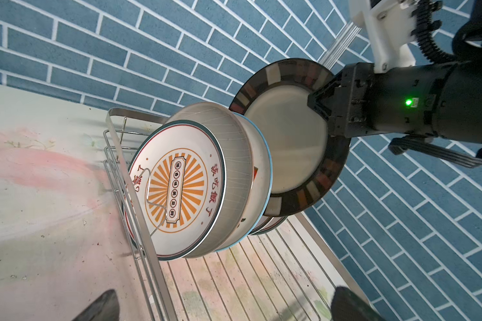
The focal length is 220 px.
**How much space is there between your fingertips and the deeper plain plate near (x=309, y=155)?
Options: 0.16 m | 0.25 m**
0.25 m

